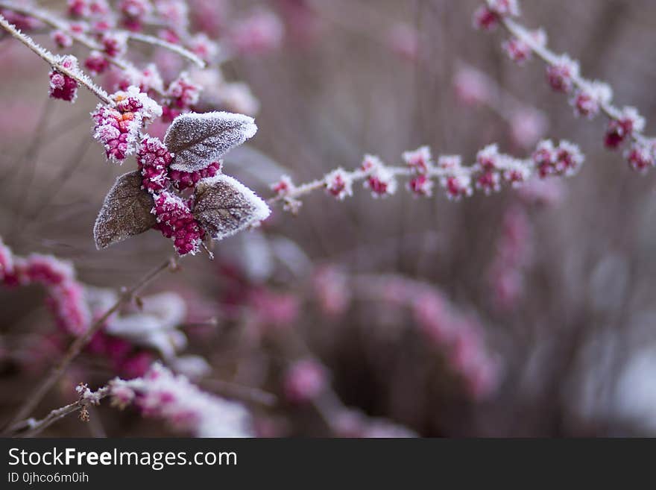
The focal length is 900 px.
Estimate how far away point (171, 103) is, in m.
0.301
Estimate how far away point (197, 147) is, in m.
0.272
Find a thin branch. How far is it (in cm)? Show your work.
Pixel: (554, 60)
Edges: (502, 17), (645, 139)
Span in the image = √((645 − 502)² + (139 − 17)²) = 188 px
Physical span ≈ 6.6 cm
Distance from the camera = focal length × physical span / span in the image = 900 × 6.6 / 188 = 31.6 cm
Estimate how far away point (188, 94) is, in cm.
29.6
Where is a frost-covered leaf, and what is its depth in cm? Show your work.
Pixel: (206, 137)
Edges: (168, 150), (254, 121)
Span in the image = √((254 − 168)² + (150 − 121)²) = 91 px
Physical span ≈ 2.7 cm
Distance from the camera = focal length × physical span / span in the image = 900 × 2.7 / 91 = 26.7 cm
